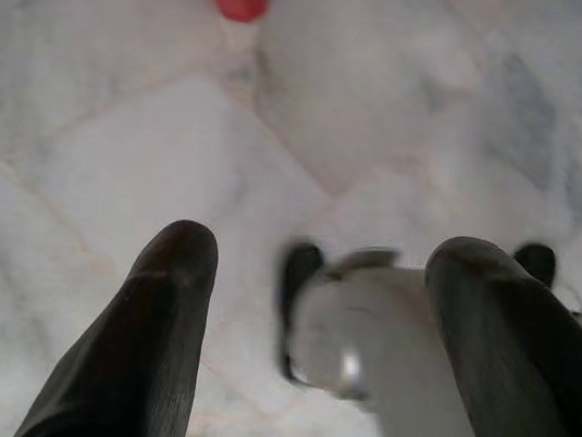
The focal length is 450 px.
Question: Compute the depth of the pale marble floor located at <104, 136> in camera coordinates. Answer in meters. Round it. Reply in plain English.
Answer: The camera sees the pale marble floor located at <104, 136> at a depth of 0.62m.

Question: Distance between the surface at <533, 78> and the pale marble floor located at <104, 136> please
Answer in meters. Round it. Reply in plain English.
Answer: The pale marble floor located at <104, 136> lies at a distance from the surface at <533, 78> of about 0.62m.

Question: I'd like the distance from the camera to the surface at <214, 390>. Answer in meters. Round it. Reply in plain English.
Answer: The z-distance from the camera to the surface at <214, 390> is 0.63m.

